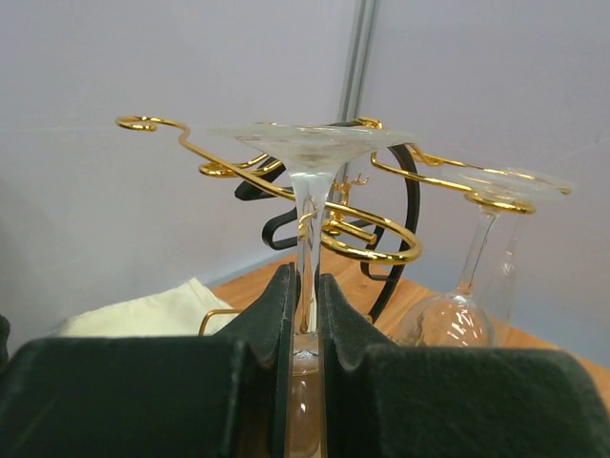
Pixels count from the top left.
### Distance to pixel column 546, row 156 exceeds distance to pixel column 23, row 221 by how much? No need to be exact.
18 cm

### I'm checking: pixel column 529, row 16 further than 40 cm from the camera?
Yes

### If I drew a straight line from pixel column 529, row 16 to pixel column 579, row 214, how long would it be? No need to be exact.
30 cm

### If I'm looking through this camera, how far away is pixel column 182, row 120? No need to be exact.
47 cm

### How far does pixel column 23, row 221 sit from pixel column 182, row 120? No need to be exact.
21 cm

